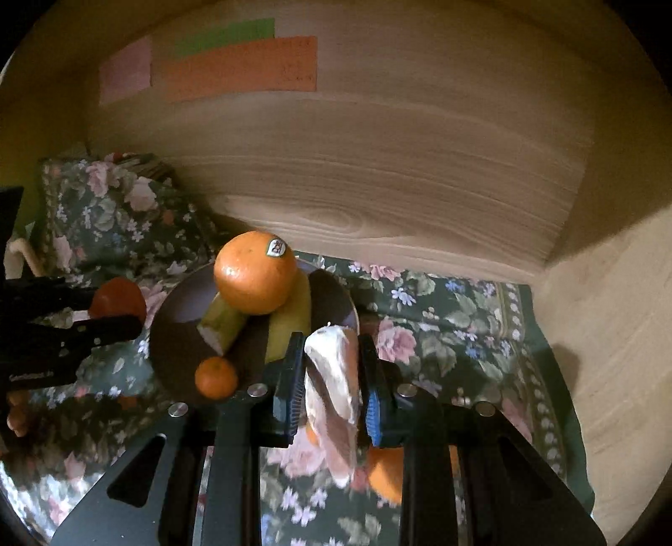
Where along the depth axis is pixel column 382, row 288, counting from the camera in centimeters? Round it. It's about 29 cm away.
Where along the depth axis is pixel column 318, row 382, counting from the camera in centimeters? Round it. It's about 10 cm away.
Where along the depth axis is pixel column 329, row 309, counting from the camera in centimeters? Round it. It's about 25 cm away.
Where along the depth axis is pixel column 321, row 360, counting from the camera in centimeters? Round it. It's about 10 cm away.
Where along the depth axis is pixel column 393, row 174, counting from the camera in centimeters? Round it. It's about 25 cm away.
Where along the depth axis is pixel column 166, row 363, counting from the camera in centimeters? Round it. It's about 18 cm away.
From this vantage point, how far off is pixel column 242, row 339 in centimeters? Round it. Estimated at 22 cm.
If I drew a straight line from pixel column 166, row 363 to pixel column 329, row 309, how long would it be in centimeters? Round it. About 16 cm apart.
